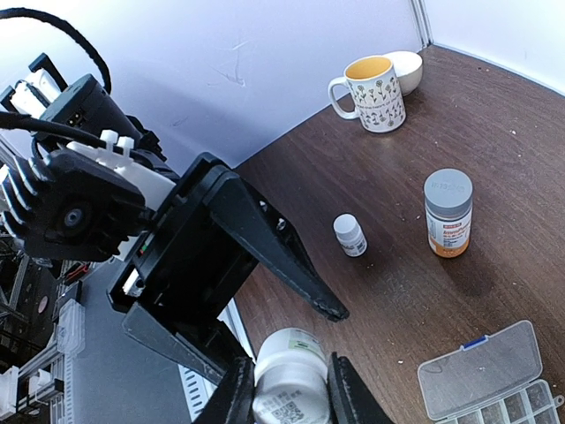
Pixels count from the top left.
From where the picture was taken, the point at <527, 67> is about seventeen inches away.
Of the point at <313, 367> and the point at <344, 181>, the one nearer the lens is the point at <313, 367>.
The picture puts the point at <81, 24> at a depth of sixteen inches.
